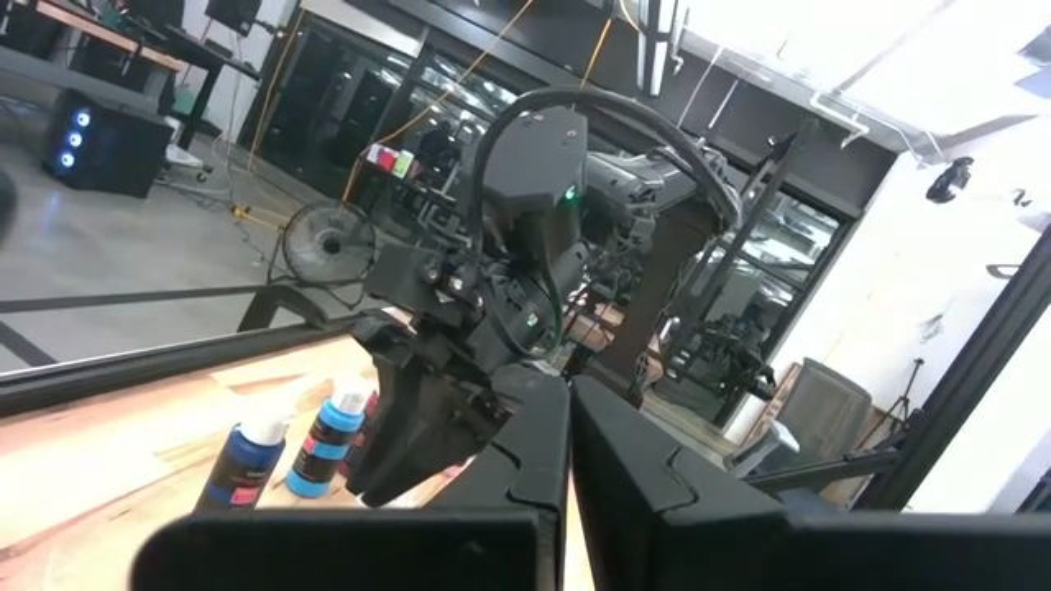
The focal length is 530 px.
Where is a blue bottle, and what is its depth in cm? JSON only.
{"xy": [340, 416], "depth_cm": 40.9}
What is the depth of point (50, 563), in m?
0.28
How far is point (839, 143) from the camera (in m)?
3.53
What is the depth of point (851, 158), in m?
3.51
